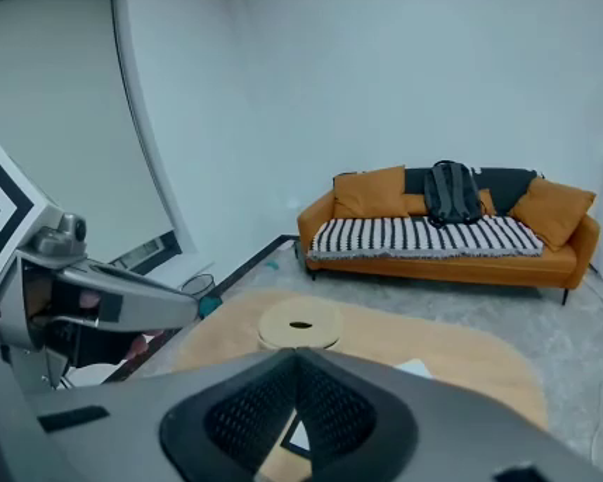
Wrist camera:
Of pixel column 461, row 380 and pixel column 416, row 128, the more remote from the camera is pixel column 416, row 128.
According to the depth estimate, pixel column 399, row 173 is 136 centimeters from the camera.
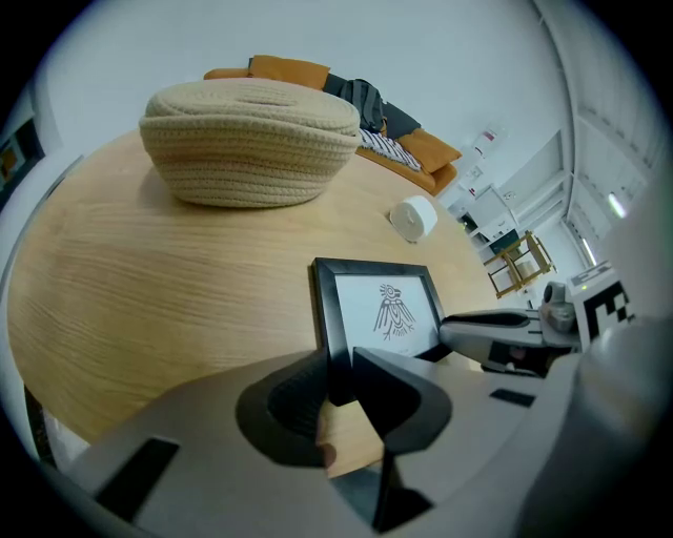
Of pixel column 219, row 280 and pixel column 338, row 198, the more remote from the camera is pixel column 338, row 198.
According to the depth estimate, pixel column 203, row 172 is 9 centimeters from the camera.
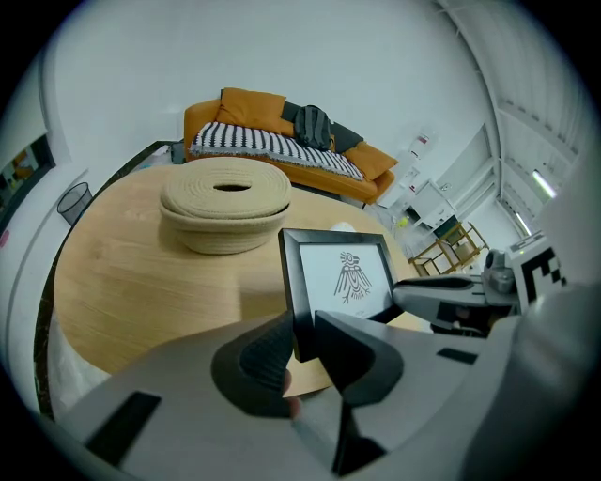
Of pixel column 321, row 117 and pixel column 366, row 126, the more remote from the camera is pixel column 366, row 126.
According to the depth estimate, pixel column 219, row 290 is 20 centimeters from the camera.
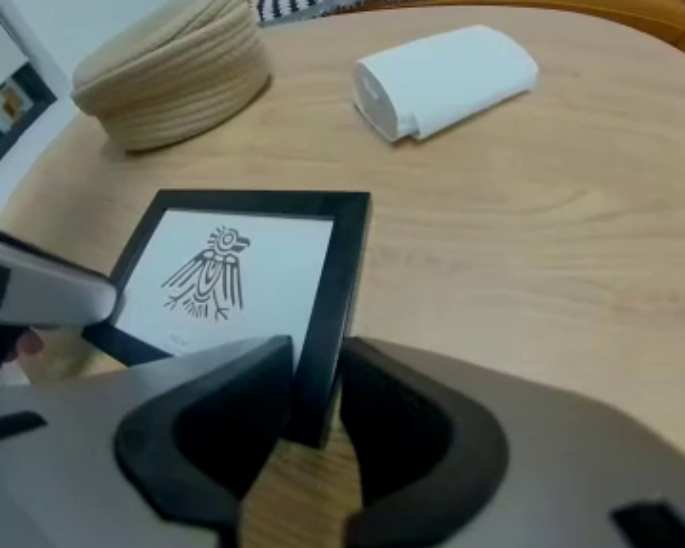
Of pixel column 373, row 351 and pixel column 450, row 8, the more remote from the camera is pixel column 450, row 8.
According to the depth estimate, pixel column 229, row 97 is 20 centimeters from the camera.
